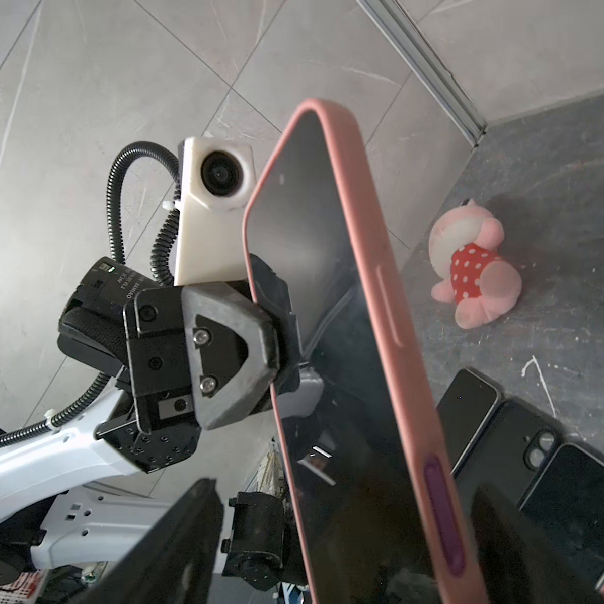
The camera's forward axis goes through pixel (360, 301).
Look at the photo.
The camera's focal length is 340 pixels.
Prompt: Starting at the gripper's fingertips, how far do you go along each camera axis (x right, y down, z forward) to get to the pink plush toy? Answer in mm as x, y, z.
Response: (158, -73, 306)

